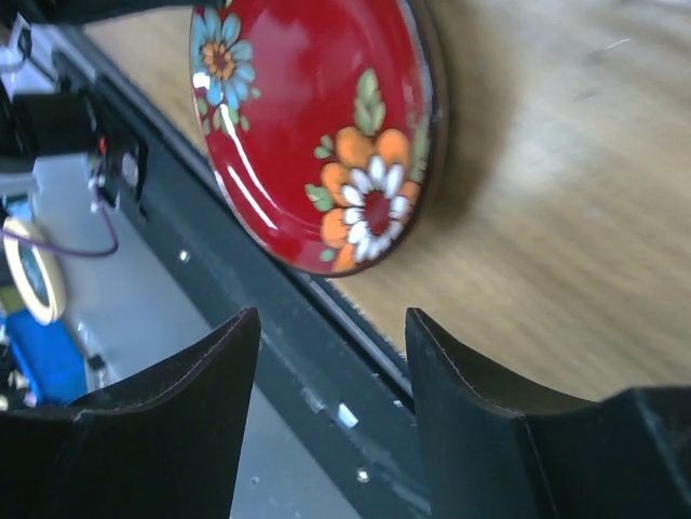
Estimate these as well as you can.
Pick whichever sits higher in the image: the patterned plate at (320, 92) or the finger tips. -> the patterned plate at (320, 92)
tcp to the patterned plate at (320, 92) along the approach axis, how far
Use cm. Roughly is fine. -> 11 centimeters
